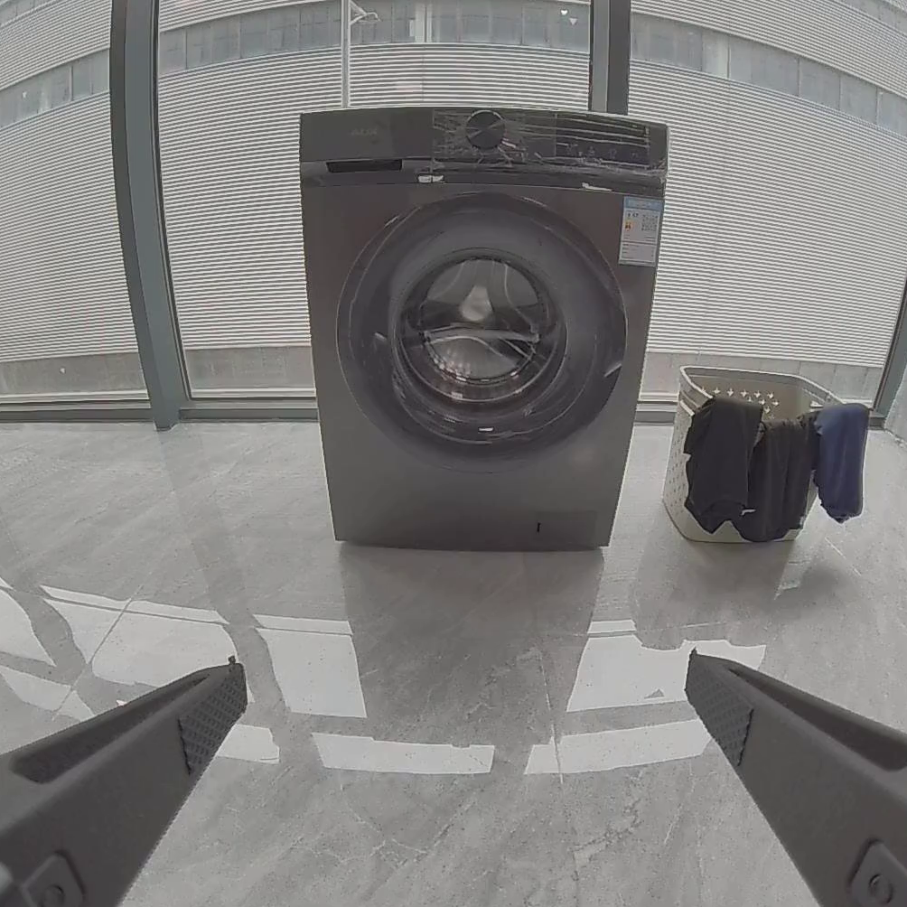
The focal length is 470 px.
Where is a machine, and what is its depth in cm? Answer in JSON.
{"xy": [483, 253], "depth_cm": 71.6}
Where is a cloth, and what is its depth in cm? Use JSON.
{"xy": [838, 426], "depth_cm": 80.5}
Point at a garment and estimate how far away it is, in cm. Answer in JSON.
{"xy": [784, 455], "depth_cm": 83.5}
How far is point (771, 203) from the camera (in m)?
1.353
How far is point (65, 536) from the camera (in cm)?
95.6
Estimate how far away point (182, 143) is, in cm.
125.1
